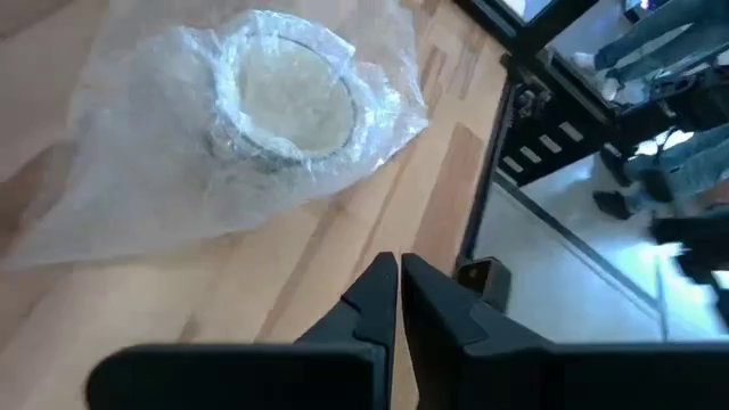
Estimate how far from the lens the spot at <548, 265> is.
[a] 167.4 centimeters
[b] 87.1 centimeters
a
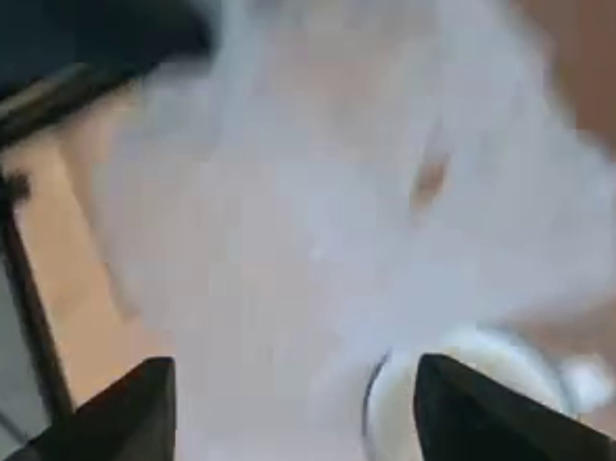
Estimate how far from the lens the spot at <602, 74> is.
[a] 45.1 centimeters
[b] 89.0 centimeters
a
